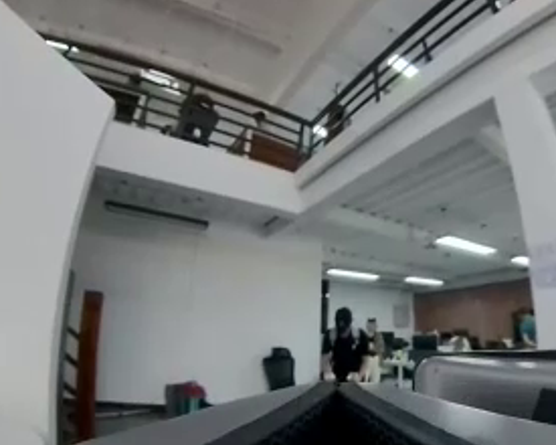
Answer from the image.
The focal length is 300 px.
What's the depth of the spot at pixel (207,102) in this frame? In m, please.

approx. 3.55 m

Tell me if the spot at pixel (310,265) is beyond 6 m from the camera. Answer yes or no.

no

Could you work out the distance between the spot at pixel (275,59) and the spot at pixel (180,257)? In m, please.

approx. 4.15 m

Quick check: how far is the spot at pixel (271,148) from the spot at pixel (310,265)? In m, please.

approx. 1.93 m

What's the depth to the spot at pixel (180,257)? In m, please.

approx. 3.88 m

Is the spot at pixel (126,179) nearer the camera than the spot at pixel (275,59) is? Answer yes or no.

yes

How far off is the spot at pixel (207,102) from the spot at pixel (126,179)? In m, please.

approx. 1.40 m

